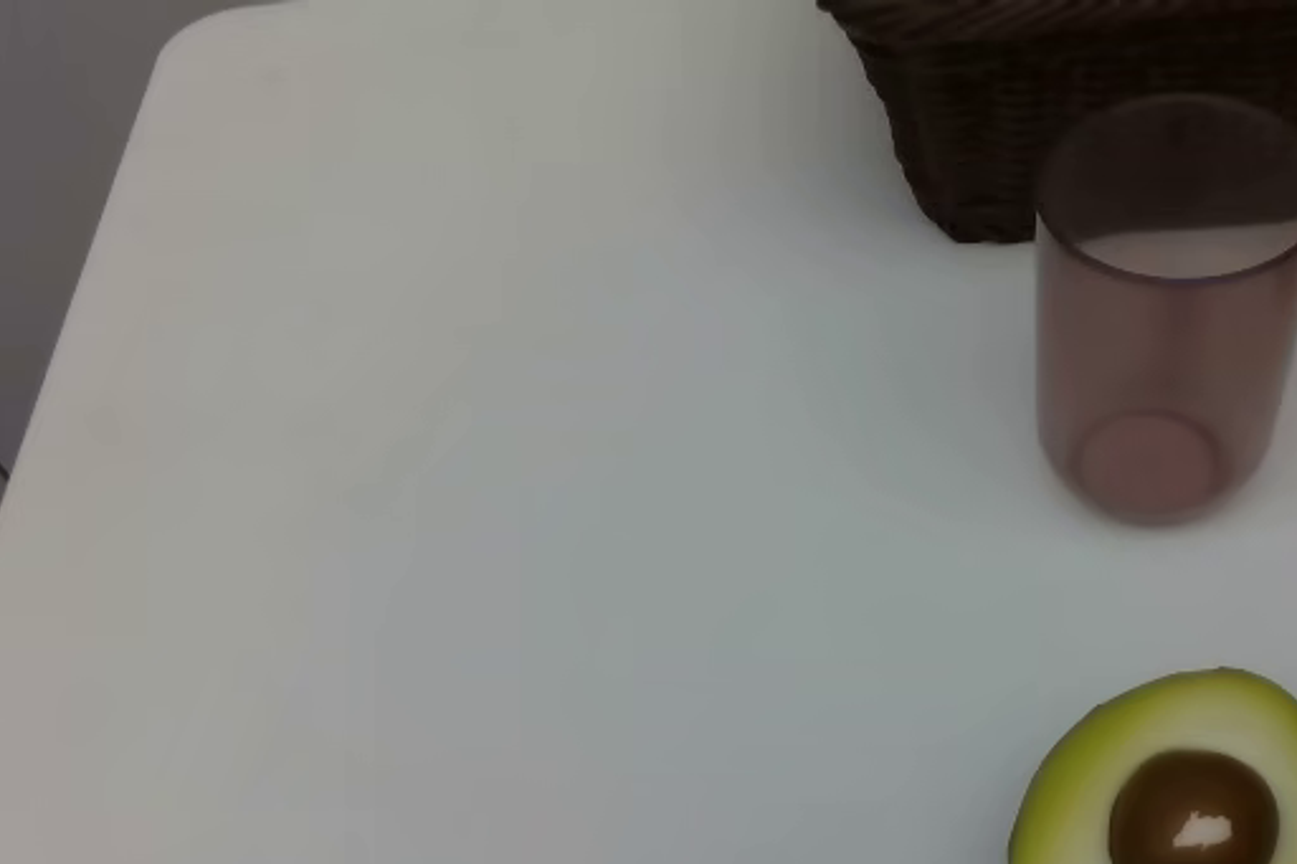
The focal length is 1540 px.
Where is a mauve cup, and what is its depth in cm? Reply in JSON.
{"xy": [1186, 201], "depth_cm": 32.8}
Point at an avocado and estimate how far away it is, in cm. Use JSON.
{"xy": [1181, 824], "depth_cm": 29.3}
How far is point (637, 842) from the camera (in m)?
0.351
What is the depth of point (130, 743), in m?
0.377
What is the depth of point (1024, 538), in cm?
39.0
